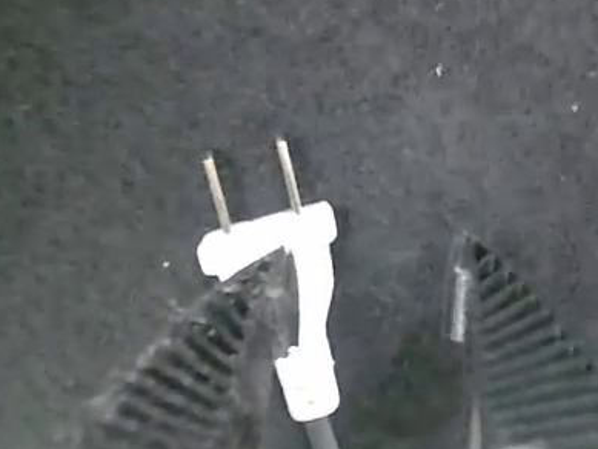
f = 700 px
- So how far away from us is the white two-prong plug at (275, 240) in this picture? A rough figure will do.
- Estimated at 13 cm.
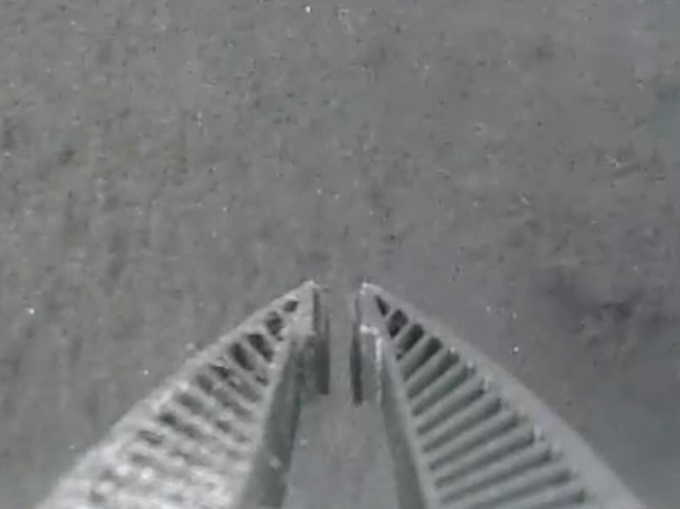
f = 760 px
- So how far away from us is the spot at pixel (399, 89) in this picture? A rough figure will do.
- Estimated at 22 cm.
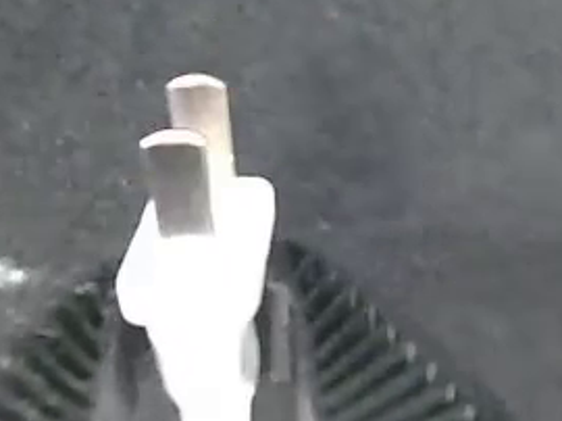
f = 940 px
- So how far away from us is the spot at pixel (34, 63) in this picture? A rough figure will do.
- Estimated at 13 cm.
